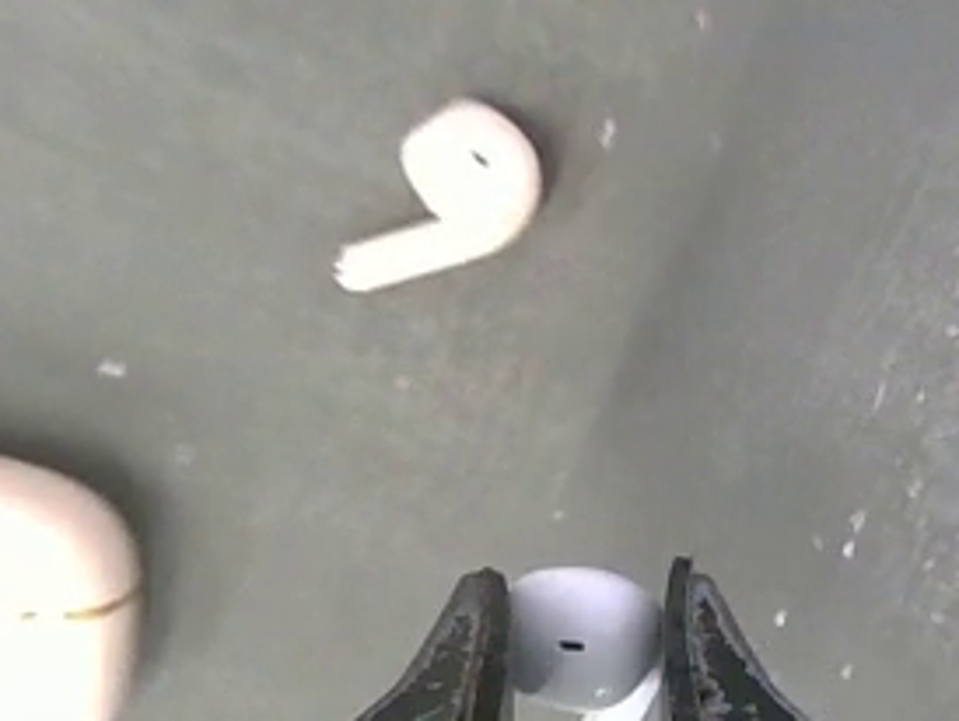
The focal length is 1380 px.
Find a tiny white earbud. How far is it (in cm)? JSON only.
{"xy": [474, 169], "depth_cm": 17.1}
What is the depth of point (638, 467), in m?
0.193
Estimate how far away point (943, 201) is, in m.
0.179
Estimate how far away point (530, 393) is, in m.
0.191
